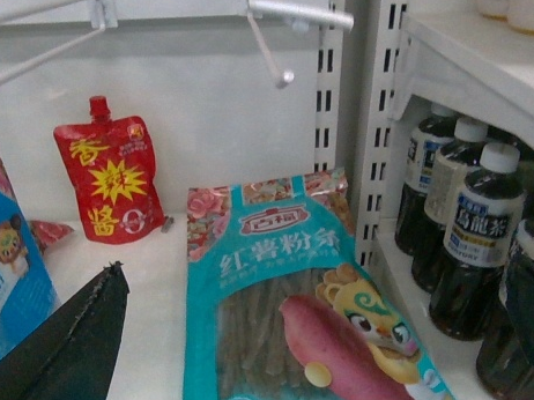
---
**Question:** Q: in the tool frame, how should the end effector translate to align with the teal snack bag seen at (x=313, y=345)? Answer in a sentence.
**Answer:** It needs 1.0 in right and 8.7 in down.

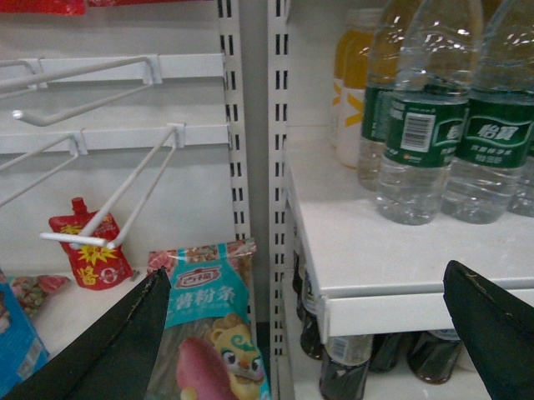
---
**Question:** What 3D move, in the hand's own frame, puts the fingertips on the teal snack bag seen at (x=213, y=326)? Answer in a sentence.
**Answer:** That's 3.6 in left, 11.9 in down and 9.5 in forward.

